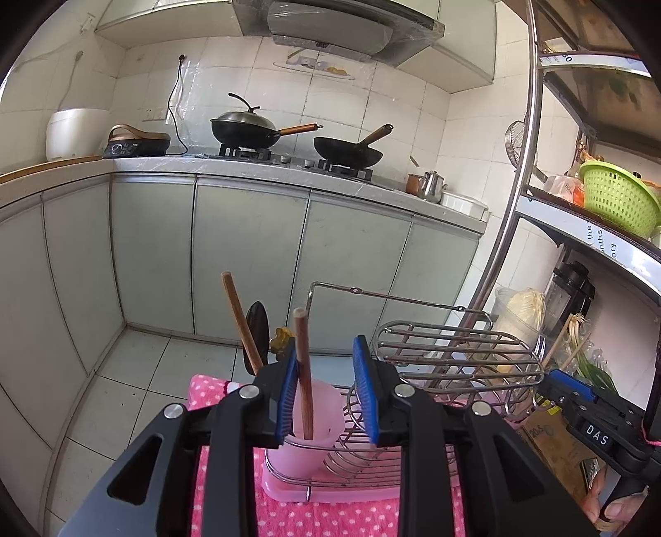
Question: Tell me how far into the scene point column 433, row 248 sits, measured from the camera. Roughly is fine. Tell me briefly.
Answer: Looks like 98 cm.

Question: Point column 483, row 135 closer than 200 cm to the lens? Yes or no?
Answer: yes

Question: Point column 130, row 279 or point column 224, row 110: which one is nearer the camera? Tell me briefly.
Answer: Closer: point column 130, row 279

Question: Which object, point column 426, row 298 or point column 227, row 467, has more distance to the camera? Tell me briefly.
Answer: Point column 426, row 298, I'd say.

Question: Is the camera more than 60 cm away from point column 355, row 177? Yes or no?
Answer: yes

